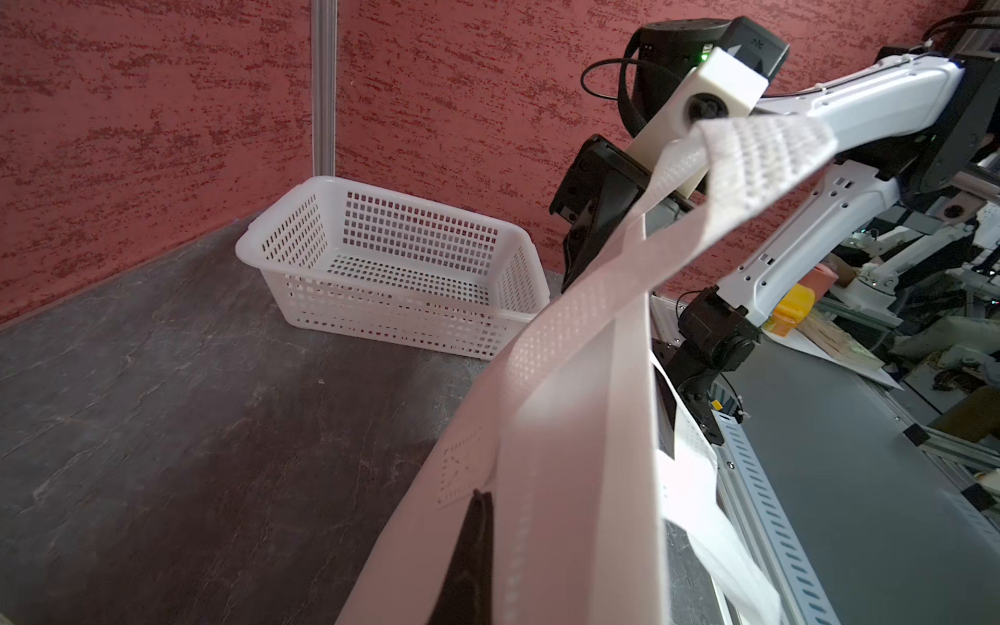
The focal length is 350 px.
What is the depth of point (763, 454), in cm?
49.3
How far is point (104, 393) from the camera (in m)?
0.31
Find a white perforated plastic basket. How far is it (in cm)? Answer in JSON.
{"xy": [376, 263], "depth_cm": 58.3}
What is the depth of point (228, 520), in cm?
26.6
